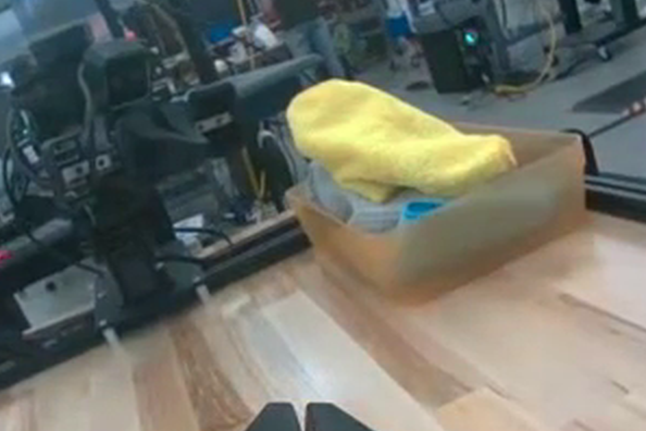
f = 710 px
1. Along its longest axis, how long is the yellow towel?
6.8 inches.
